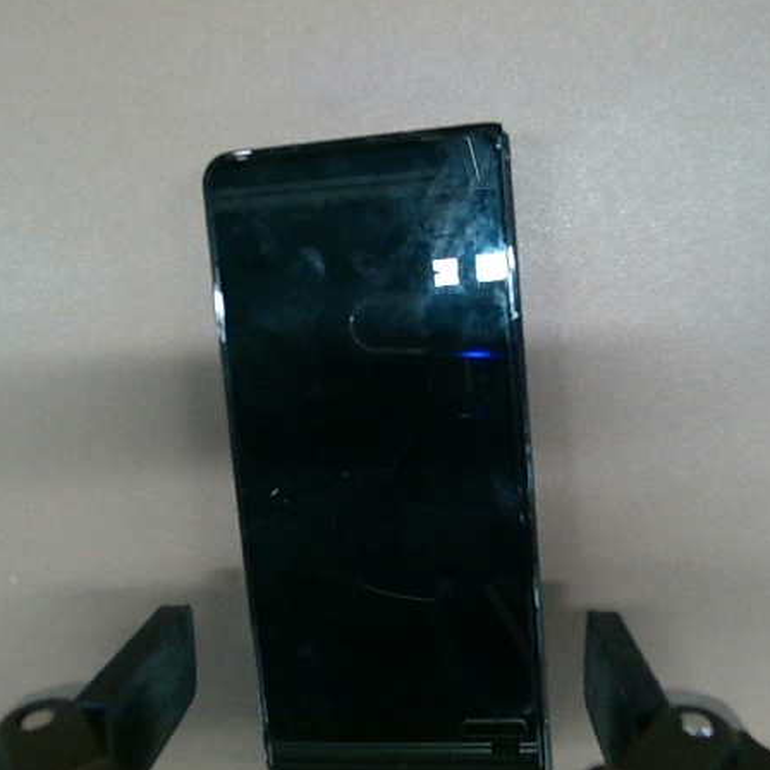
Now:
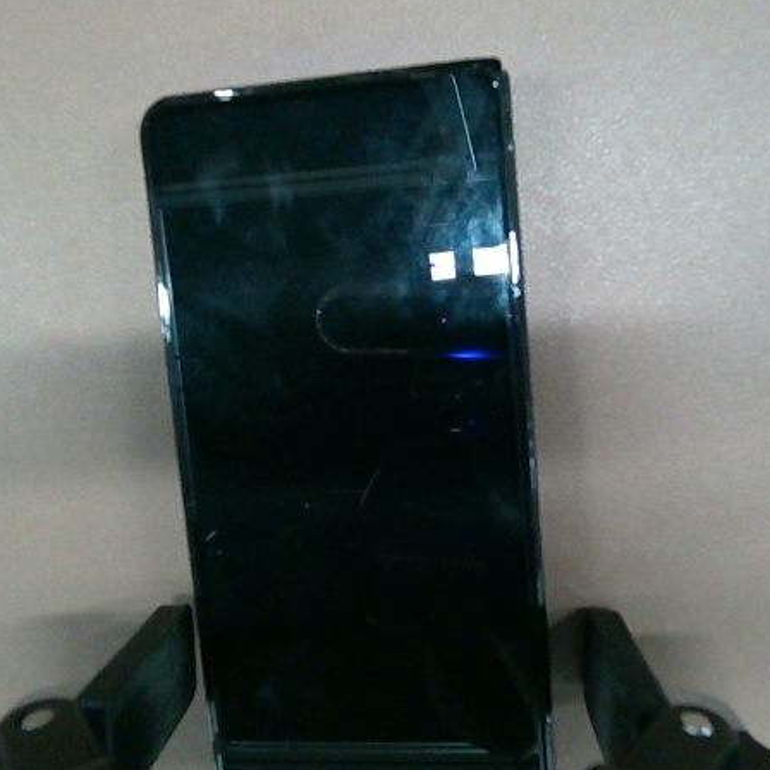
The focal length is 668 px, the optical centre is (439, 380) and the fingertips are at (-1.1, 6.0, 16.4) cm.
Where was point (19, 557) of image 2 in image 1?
[91, 539]
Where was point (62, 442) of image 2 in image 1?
[129, 440]
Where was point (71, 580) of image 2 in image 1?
[134, 558]
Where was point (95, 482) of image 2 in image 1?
[156, 474]
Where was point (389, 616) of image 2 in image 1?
[409, 585]
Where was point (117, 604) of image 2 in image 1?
[174, 579]
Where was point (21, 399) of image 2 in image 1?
[95, 404]
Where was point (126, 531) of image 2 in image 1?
[181, 517]
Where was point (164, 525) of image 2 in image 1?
[213, 511]
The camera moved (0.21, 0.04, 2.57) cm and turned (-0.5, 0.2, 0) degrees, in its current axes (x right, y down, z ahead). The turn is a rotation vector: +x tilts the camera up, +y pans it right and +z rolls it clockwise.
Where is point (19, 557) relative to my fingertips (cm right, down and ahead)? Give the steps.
Match in image 1: (91, 539)
Lens distortion: small
Without the rotation = (91, 539) rotated by (0.5, -0.2, 0) degrees = (89, 533)
Disparity in x = 89 - 19 = 70 px
Pixels from centre = 89 - 439 = -350 px
Depth = (focal length · move right - pixels from centre · move ahead) / disparity = (668 · 0.21 - (-350) · 2.57) / 70 = (140.28 - (-899.5)) / 70 = 1039.78 / 70 = 14.9 cm
Right of the camera = (x - centre x) · depth / focal length = (19 - 439) · 14.9 / 668 = -9.4 cm
Down from the camera = (y - centre y) · depth / focal length = (557 - 380) · 14.9 / 668 = 3.9 cm
From the fingertips = (right, down, depth) - fingertips = (-9.4, 3.9, 14.9) - (-1.1, 6.0, 16.4) = (-8.3, -2.1, -1.5) cm
If I closed now, would that point be between the fingertips? no
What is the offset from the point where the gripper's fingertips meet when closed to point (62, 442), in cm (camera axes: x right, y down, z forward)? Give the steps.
Match in image 1: (129, 440)
Lens distortion: small
Without the rotation = (129, 440) rotated by (0.5, -0.2, 0) degrees = (126, 434)
Disparity in x = 126 - 62 = 64 px
Pixels from centre = 126 - 439 = -313 px
Depth = (focal length · move right - pixels from centre · move ahead) / disparity = (668 · 0.21 - (-313) · 2.57) / 64 = (140.28 - (-804.41)) / 64 = 944.69 / 64 = 14.8 cm
Right of the camera = (x - centre x) · depth / focal length = (62 - 439) · 14.8 / 668 = -8.4 cm
Down from the camera = (y - centre y) · depth / focal length = (442 - 380) · 14.8 / 668 = 1.4 cm
From the fingertips = (right, down, depth) - fingertips = (-8.4, 1.4, 14.8) - (-1.1, 6.0, 16.4) = (-7.3, -4.6, -1.6) cm
If I closed now, would that point be between the fingertips? no
